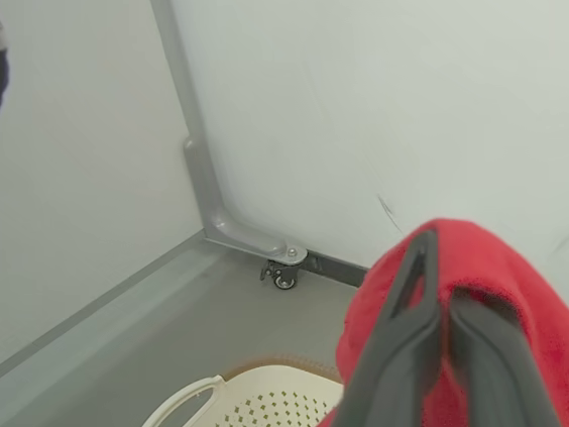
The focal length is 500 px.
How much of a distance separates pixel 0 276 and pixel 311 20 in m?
0.50

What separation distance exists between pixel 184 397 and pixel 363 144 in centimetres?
38.0

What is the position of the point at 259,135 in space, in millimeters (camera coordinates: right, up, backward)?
(-34, 121, -814)

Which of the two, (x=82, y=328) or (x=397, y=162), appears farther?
(x=82, y=328)

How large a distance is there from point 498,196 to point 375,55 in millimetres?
233

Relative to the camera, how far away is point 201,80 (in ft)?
2.72

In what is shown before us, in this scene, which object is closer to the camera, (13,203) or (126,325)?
(13,203)

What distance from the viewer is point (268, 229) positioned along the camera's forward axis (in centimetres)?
92.2

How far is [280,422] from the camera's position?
1.994ft

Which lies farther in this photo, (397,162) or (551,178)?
(397,162)

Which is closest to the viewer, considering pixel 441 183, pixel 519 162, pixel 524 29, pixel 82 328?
pixel 524 29

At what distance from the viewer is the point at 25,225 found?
720 millimetres

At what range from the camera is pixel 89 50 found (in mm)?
724

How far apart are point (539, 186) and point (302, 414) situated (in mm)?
389

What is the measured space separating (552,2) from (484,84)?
0.11 meters

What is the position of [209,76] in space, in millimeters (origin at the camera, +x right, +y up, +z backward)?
(-108, 208, -814)

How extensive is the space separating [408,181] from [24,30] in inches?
19.21

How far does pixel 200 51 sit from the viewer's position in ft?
2.63

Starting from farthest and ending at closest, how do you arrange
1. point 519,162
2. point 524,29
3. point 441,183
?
1. point 441,183
2. point 519,162
3. point 524,29

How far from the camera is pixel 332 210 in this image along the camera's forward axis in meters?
0.80

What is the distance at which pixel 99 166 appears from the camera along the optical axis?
0.77m

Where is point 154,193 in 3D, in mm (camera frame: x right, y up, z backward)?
(-192, 31, -847)

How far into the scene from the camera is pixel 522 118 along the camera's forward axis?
1.711 feet
